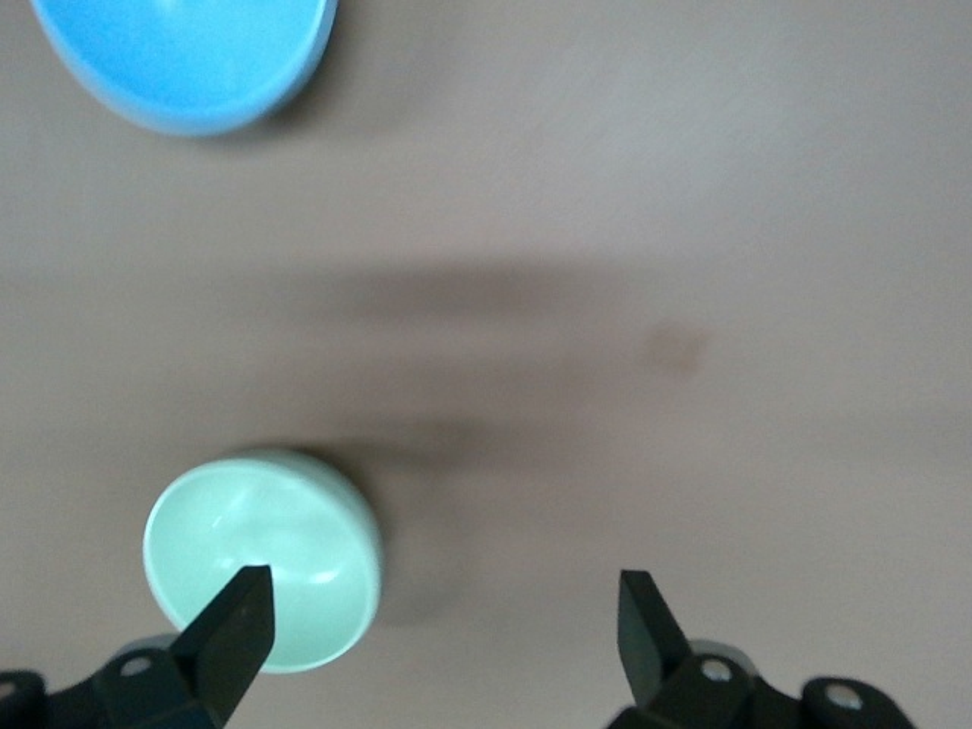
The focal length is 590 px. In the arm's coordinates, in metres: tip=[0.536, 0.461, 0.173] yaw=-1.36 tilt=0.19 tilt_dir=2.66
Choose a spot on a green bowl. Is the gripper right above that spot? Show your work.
Green bowl: pixel (278, 509)
Spot straight below the gripper: (505, 392)
Error right in the image ≈ -0.136 m
Error up in the image ≈ -0.073 m
Image right, in the arm's axes = (cos(yaw), sin(yaw)) = (cos(-1.36), sin(-1.36)) = (0.209, -0.978)
Image up, in the arm's axes = (-sin(yaw), cos(yaw)) = (0.978, 0.209)
Move = error right × image right + error up × image up = -0.136 × (0.209, -0.978) + (-0.073) × (0.978, 0.209) = (-0.100, 0.118) m
New position = tip + move = (0.536, 0.461) + (-0.100, 0.118) = (0.436, 0.579) m
Distance to move = √((-0.100)² + 0.118²) = 0.155 m
Lined up (within 0.02 m)? 0.155 ≥ 0.02, so no
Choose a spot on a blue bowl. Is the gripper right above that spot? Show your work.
Blue bowl: pixel (184, 67)
Spot straight below the gripper: (505, 392)
Error right in the image ≈ -0.149 m
Error up in the image ≈ 0.167 m
Image right, in the arm's axes = (cos(yaw), sin(yaw)) = (cos(-1.36), sin(-1.36)) = (0.209, -0.978)
Image up, in the arm's axes = (-sin(yaw), cos(yaw)) = (0.978, 0.209)
Move = error right × image right + error up × image up = -0.149 × (0.209, -0.978) + 0.167 × (0.978, 0.209) = (0.132, 0.181) m
New position = tip + move = (0.536, 0.461) + (0.132, 0.181) = (0.668, 0.642) m
Distance to move = √(0.132² + 0.181²) = 0.224 m
Lined up (within 0.02 m)? 0.224 ≥ 0.02, so no
